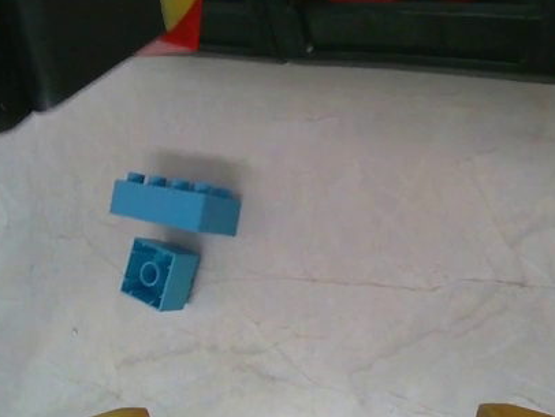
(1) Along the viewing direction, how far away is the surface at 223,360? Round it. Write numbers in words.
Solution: twenty-nine centimetres
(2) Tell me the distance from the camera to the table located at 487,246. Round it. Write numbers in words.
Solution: twenty-two centimetres
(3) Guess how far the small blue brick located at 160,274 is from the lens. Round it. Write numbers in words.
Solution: twenty-nine centimetres
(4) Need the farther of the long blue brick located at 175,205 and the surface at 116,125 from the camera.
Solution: the surface at 116,125
